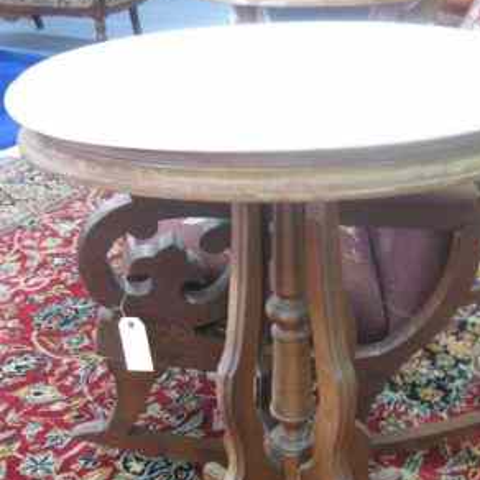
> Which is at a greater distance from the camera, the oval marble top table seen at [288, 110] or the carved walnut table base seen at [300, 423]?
the carved walnut table base
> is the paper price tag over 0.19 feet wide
no
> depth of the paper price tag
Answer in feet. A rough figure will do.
approximately 5 feet
